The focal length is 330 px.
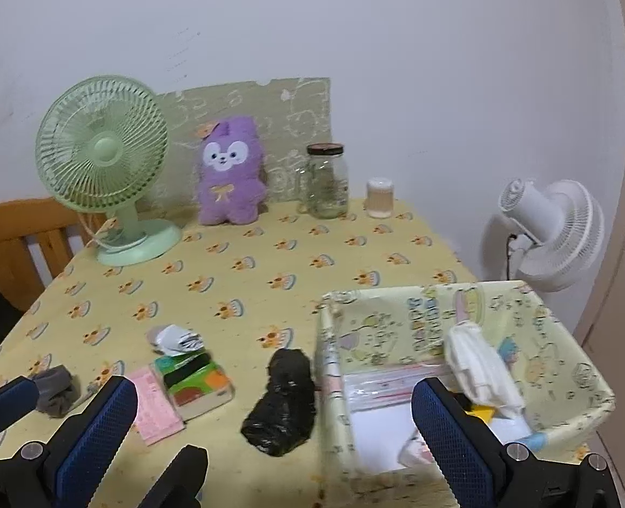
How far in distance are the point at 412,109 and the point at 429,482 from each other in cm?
73.3

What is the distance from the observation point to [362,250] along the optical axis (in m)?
0.532

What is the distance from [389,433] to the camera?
0.238m

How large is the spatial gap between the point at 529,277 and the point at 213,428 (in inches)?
29.54

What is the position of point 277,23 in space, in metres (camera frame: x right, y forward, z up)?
(-0.056, 0.573, 0.485)

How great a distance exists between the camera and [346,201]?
0.654 m

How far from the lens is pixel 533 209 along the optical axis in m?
0.619

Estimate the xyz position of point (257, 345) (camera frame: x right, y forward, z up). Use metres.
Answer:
(-0.058, 0.344, -0.097)

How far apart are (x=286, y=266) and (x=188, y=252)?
0.596 feet

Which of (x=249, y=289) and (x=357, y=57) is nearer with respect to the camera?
(x=249, y=289)

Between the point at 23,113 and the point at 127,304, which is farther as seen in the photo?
the point at 23,113

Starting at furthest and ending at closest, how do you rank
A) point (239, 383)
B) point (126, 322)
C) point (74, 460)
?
point (126, 322) > point (239, 383) > point (74, 460)

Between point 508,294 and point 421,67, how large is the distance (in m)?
0.592

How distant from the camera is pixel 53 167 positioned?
36.6 cm

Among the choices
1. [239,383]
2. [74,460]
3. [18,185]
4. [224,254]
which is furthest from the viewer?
[18,185]

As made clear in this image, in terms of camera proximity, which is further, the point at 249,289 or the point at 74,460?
the point at 249,289

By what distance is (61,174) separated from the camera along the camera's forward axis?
37.5 cm

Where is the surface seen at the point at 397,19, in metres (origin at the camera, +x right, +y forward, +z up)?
(0.202, 0.586, 0.518)

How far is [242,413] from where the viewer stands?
26.4cm

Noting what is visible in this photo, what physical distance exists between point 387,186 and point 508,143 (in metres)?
0.420

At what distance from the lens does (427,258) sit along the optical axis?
19.95 inches

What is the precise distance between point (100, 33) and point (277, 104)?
44.9cm

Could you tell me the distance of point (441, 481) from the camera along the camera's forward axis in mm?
120
